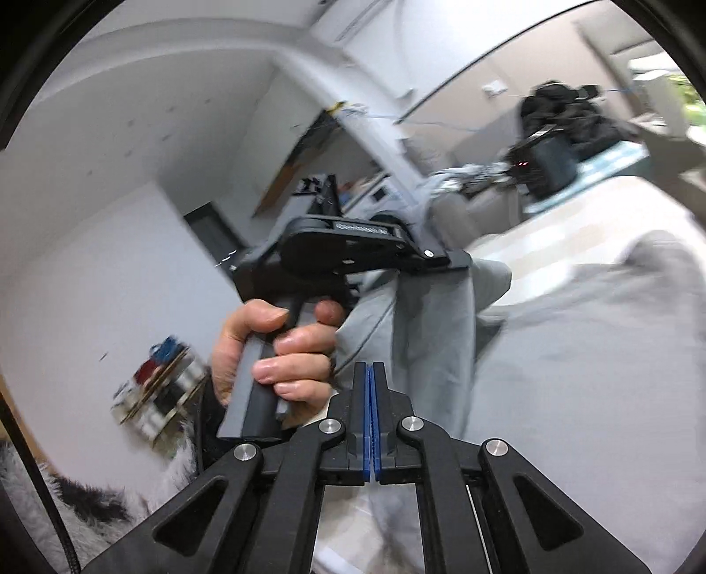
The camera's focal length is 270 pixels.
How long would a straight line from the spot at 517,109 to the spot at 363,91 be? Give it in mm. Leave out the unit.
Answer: 1414
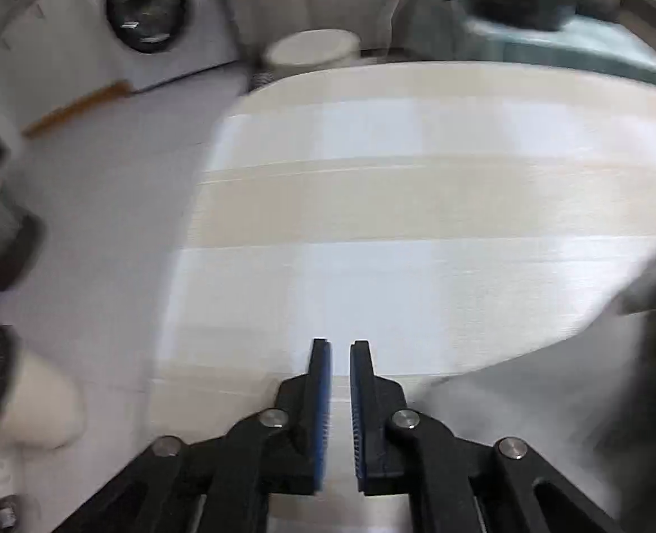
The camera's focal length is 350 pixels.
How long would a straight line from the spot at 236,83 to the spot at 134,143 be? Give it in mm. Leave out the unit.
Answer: 575
